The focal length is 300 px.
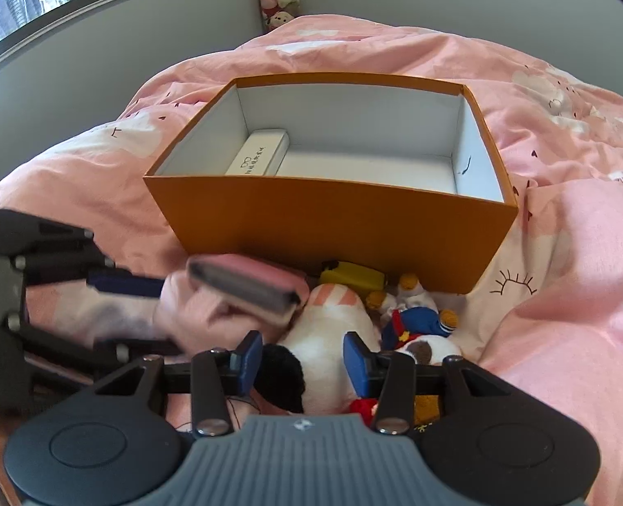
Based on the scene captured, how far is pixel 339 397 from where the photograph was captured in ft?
0.552

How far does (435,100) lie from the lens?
0.307 metres

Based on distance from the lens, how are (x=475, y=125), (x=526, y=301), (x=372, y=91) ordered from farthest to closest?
(x=372, y=91) → (x=475, y=125) → (x=526, y=301)

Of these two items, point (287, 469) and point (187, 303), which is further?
point (187, 303)

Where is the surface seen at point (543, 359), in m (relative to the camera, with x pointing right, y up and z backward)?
(0.162, -0.070, -0.159)

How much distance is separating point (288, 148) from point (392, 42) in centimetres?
31.6

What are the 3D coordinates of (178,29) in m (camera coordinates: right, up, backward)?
(-0.664, 1.172, -1.163)

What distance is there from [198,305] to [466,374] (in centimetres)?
13.7

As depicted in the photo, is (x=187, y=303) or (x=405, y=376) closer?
(x=405, y=376)

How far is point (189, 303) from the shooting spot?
162 mm

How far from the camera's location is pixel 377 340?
0.697 ft

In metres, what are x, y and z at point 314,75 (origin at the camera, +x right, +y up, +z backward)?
(0.005, 0.209, -0.320)

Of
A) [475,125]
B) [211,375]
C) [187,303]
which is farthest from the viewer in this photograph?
[475,125]

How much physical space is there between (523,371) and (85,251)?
29.0 cm

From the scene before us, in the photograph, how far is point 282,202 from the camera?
21.8 centimetres

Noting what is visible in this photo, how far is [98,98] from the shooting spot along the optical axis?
3.130ft

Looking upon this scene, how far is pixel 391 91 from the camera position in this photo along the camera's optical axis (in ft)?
1.032

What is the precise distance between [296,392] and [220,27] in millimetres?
1948

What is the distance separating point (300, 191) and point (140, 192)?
0.201 metres

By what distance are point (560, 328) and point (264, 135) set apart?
1.277 ft

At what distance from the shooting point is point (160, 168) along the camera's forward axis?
0.780 ft

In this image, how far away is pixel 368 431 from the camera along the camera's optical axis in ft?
0.177

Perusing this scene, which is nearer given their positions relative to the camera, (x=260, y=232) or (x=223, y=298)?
(x=223, y=298)
